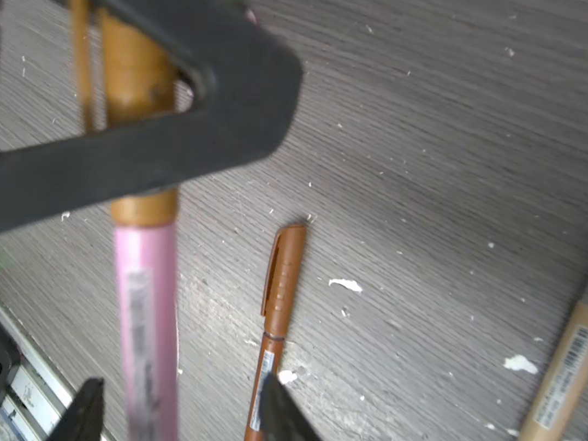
Relative to the camera, the table near (478, 83) sits at a depth of 201 millimeters.
From the lens, the pink pen near (145, 309) is about 63 millimeters away.
The brown pen near (273, 349) lies at a distance from the pink pen near (145, 309) of about 155 millimeters.
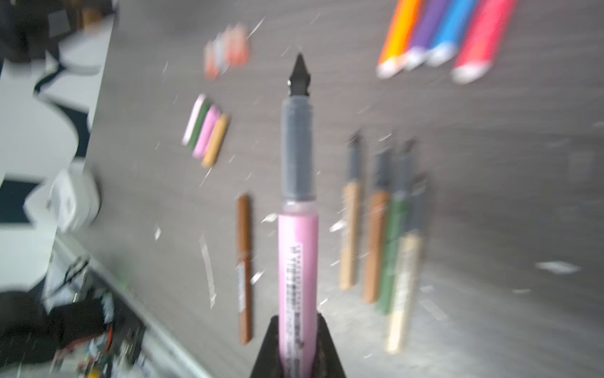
Relative to the camera, the uncapped pink pen near (298, 256) sits at a depth of 76 millimeters.
From the lens, the surface at (494, 38) is about 160 millimeters away.
The surface at (90, 218) lies at a distance from the uncapped pink pen near (298, 256) of about 544 millimeters.
